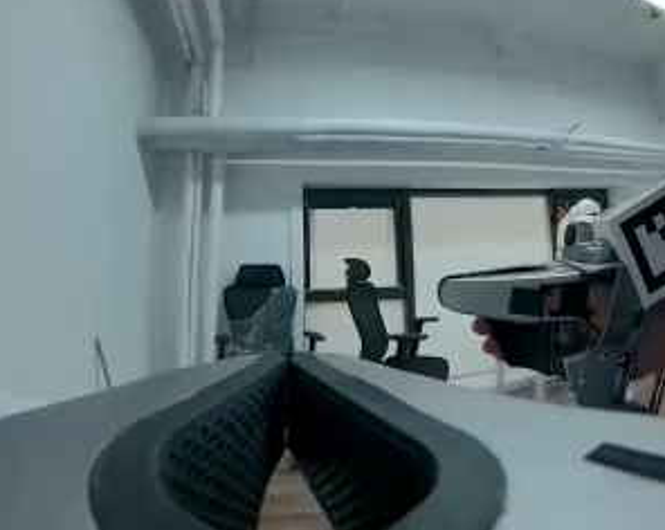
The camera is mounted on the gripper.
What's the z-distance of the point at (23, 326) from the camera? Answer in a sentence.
The camera's distance to the point at (23, 326) comes out to 95 cm.
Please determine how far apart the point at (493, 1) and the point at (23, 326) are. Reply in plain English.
Straight-line distance, the point at (493, 1) to the point at (23, 326): 392 cm.
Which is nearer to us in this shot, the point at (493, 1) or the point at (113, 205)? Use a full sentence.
The nearer to the camera, of the point at (493, 1) and the point at (113, 205), is the point at (113, 205).
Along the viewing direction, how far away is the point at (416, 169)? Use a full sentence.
The point at (416, 169) appears at a camera distance of 296 cm.
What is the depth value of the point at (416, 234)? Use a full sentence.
The point at (416, 234) appears at a camera distance of 305 cm.
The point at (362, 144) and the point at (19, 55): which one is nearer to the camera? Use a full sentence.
Measured from the camera, the closer of the point at (362, 144) and the point at (19, 55) is the point at (19, 55).
